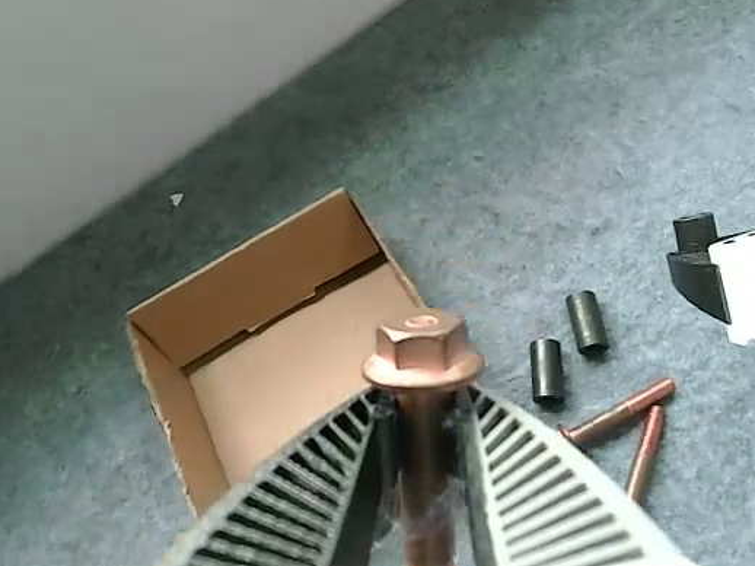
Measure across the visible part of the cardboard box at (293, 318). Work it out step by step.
True span ≈ 16.9 cm
Opposite edges: (158, 417), (387, 251)
Span in pixels = √((387 − 158)² + (417 − 251)²) = 283 px
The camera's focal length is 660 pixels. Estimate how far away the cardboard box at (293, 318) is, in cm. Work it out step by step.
Depth = focal length × true span ÷ span in pixels = 660 × 16.9 ÷ 283 = 39.4 cm
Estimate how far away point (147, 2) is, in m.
0.42
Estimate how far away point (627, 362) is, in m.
0.37
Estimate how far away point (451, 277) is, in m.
0.42
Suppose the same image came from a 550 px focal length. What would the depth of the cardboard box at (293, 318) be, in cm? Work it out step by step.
Depth = focal length × true span ÷ span in pixels = 550 × 16.9 ÷ 283 = 32.8 cm
